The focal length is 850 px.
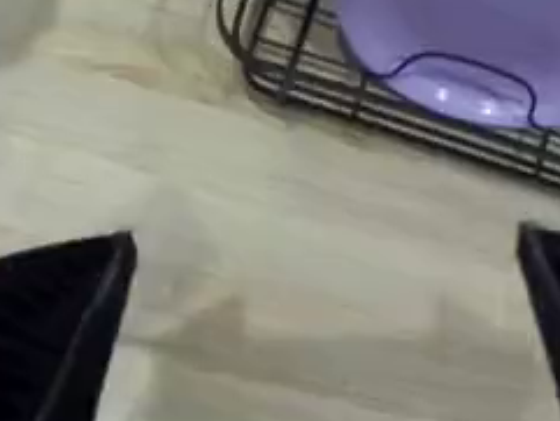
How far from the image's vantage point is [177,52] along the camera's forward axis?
0.476 meters

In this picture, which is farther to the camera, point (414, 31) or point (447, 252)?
point (447, 252)

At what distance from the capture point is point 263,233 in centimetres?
46.4

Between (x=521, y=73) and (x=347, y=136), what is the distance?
0.333 ft

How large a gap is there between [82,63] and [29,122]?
0.141 ft

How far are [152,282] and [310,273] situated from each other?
8.4 centimetres

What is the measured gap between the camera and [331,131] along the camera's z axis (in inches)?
18.82

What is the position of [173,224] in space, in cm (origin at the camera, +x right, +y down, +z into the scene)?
(-5.7, 0.7, 45.9)

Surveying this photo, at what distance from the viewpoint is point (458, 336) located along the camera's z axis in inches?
18.32

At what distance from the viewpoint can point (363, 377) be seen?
1.496 ft

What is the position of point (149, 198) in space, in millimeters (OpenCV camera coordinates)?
(-70, -7, 460)

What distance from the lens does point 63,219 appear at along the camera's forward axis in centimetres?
45.3

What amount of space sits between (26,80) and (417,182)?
0.728 feet

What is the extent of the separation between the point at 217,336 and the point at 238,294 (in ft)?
0.080

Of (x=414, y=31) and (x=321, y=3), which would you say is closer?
(x=414, y=31)

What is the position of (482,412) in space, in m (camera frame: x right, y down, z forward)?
(0.109, 0.109, 0.460)

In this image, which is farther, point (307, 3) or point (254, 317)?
point (307, 3)

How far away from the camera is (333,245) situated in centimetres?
46.7

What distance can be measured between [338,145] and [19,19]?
0.619 ft

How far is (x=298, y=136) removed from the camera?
1.560 ft

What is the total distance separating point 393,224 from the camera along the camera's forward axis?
473mm
